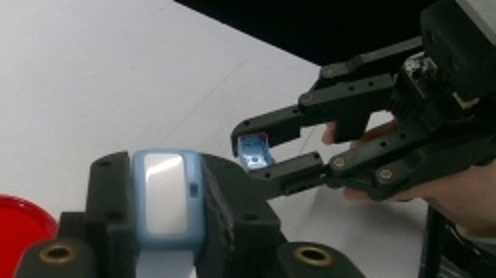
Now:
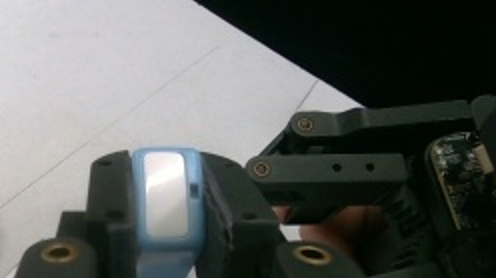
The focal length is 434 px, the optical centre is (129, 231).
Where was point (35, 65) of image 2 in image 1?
[84, 105]
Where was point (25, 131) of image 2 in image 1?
[83, 164]
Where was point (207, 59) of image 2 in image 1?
[234, 75]
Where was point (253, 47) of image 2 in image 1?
[277, 56]
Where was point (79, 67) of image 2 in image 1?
[121, 101]
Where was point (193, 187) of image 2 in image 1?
moved
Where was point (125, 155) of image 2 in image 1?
on the gripper
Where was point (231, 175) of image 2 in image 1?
on the gripper
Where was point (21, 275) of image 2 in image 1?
on the gripper
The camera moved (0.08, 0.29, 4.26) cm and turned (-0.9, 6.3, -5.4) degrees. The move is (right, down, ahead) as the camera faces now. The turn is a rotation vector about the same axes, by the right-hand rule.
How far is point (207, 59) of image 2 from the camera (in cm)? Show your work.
Match in image 1: (234, 75)
Lens distortion: small
With the camera's turn undone = (234, 75) rotated by (0.9, -6.3, 5.4) degrees = (199, 79)
Parallax in y = 79 - 59 = 20 px
Pixels from centre = 79 - 231 = -152 px
Depth = (focal length · move down - pixels from centre · move ahead) / parallax = (434 · 0.29 - (-152) · 4.26) / 20 = (125.86 - (-647.52)) / 20 = 773.38 / 20 = 38.7 cm
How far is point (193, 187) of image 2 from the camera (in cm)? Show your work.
Match in image 1: it moved, so can't triangulate
Estimated depth ≈ 10.4 cm
